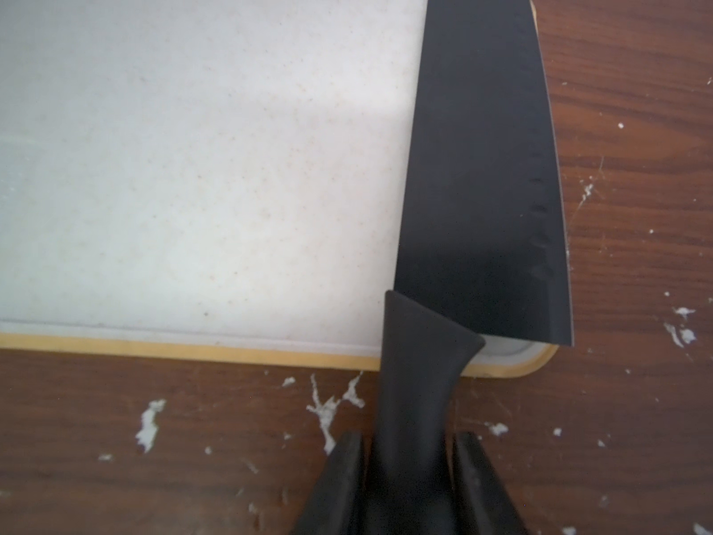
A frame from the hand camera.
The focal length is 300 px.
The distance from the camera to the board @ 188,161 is 0.136 meters.
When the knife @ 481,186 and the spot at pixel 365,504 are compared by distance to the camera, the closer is the spot at pixel 365,504.
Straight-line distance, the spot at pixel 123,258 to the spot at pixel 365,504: 0.117 meters.
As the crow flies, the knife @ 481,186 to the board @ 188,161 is 0.125 meters.
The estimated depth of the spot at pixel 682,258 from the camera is 0.123 meters.
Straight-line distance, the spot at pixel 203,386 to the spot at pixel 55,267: 0.069 meters.
